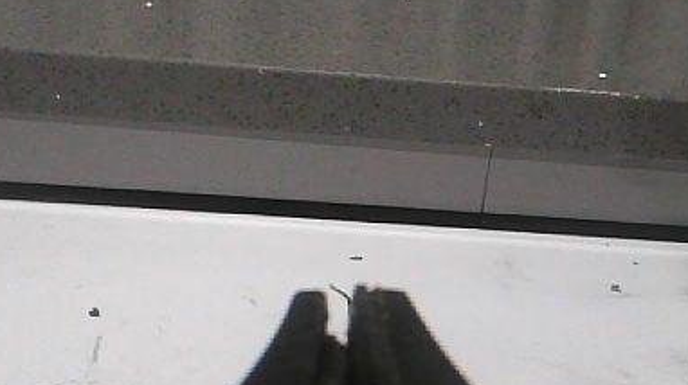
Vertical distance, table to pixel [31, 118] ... 5 cm
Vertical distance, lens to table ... 26 cm
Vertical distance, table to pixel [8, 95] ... 6 cm
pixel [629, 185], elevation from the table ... 4 cm
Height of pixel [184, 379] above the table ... 0 cm
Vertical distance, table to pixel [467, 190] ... 2 cm
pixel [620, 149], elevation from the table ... 6 cm
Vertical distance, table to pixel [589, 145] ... 6 cm
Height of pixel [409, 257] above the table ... 0 cm
